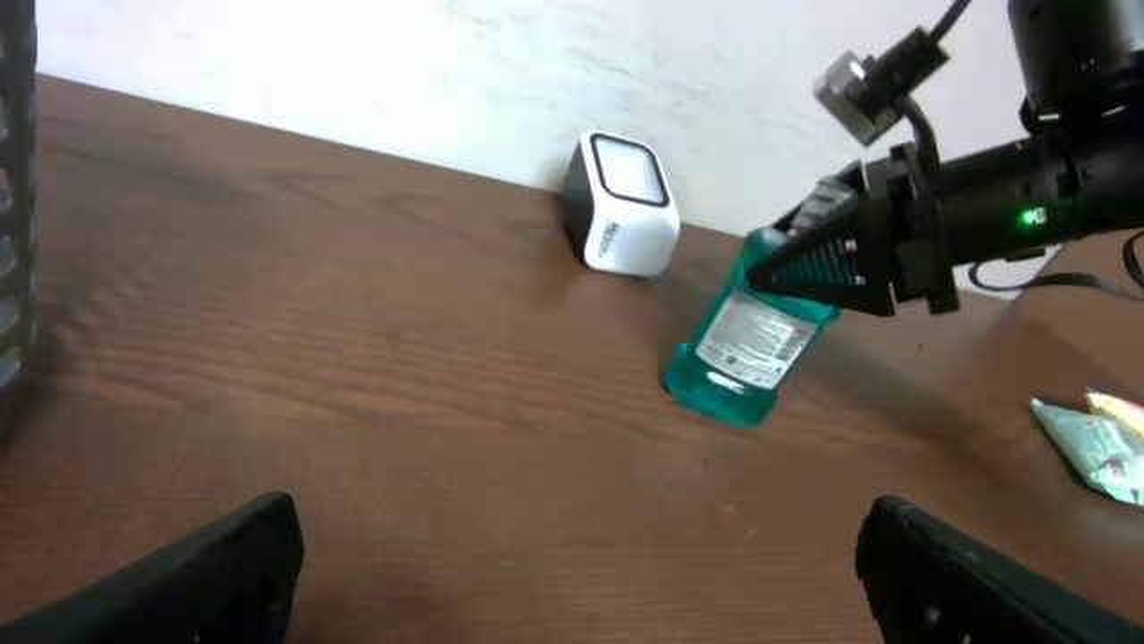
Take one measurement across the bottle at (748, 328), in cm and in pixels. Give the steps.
True size ≈ 6.3 cm
Edge pixels: (712, 306), (797, 359)
Size in the image = √((797 − 712)² + (359 − 306)²) = 100 px
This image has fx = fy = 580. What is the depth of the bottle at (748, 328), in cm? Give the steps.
Depth = focal length × true size ÷ size in the image = 580 × 6.3 ÷ 100 = 36.5 cm
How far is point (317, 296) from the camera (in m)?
0.359
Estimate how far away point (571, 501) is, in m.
0.306
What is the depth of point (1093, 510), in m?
0.495
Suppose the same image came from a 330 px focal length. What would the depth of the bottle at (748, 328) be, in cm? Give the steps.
Depth = focal length × true size ÷ size in the image = 330 × 6.3 ÷ 100 = 20.8 cm
